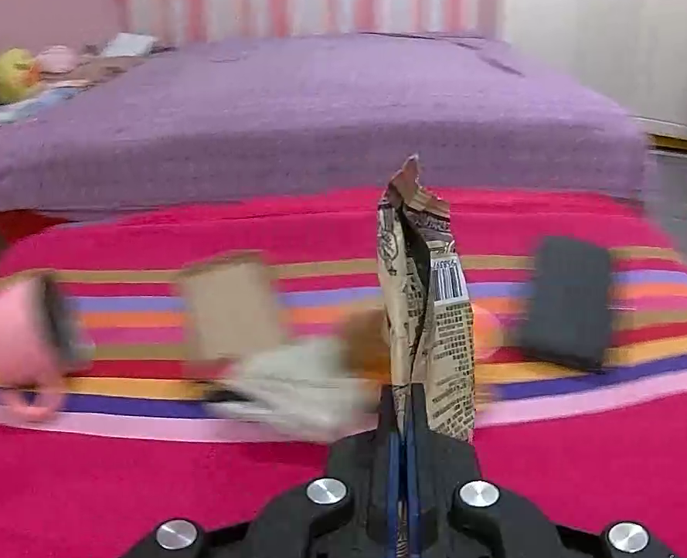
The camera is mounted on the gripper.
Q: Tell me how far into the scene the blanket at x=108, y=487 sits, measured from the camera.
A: 9.5 inches or so.
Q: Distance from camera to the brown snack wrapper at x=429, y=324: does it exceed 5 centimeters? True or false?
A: true
